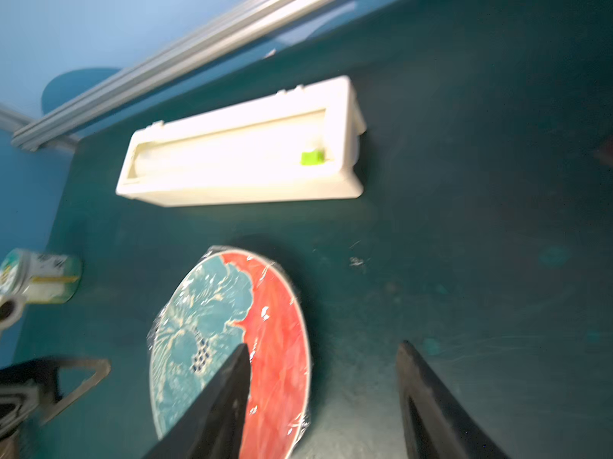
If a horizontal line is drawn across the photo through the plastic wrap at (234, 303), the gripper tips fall below it.
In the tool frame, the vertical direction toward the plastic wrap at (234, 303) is down.
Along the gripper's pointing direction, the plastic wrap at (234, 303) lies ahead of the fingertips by 17.6cm.
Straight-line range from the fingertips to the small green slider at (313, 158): 17.4cm.
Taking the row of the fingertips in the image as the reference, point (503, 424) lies below it.
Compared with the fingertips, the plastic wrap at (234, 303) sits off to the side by 10.1cm left.
